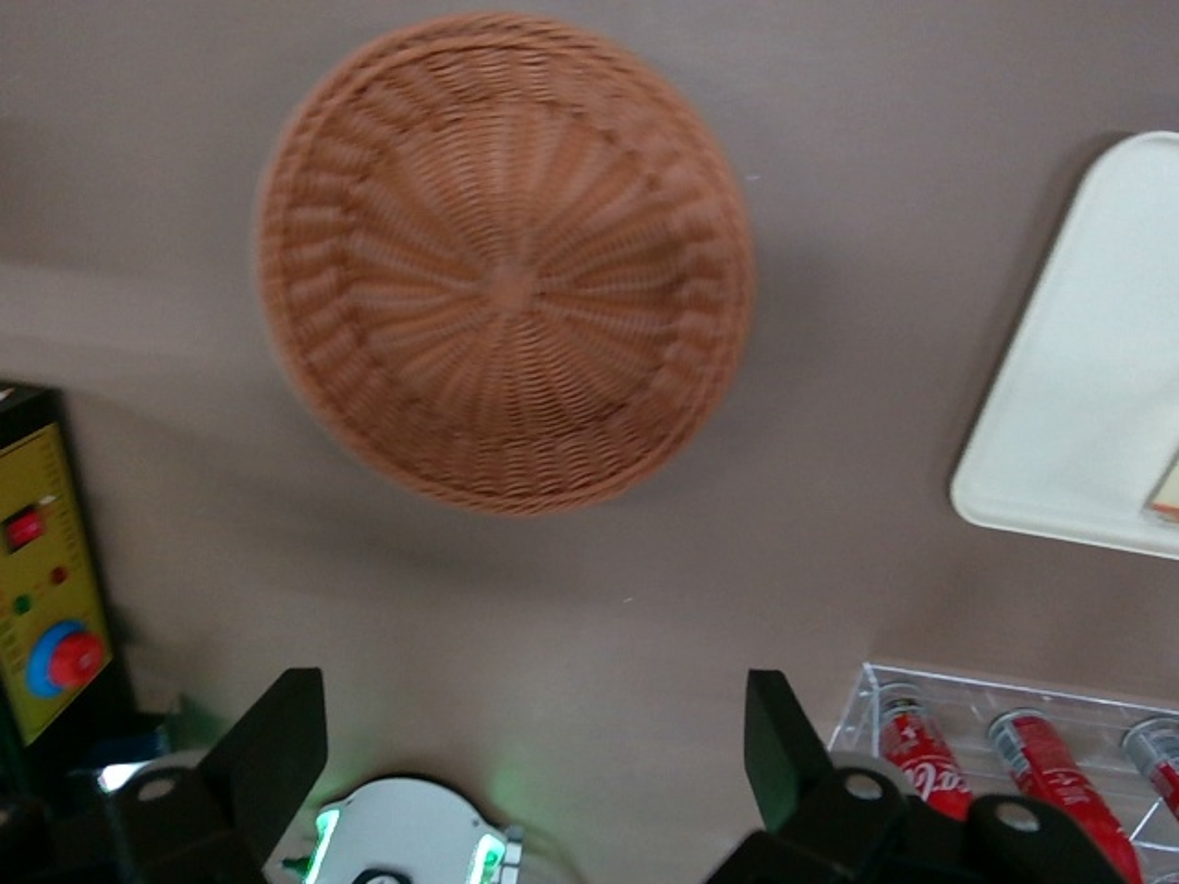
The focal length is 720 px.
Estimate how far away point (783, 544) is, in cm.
54.6
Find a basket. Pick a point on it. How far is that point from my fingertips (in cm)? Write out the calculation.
Where the fingertips would meet: at (541, 680), depth ≈ 16.3 cm
Basket: at (505, 249), depth ≈ 45.4 cm
Ahead = object depth − fingertip depth = 45.4 − 16.3 = 29.1 cm
Right of the fingertips ≈ -4.4 cm
Down from the fingertips ≈ -18.1 cm
Distance = √(ahead² + right² + down²) = √(29.1² + (-4.4)² + (-18.1)²) = 34.6 cm
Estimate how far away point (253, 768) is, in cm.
11.6
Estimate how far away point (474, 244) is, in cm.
45.4
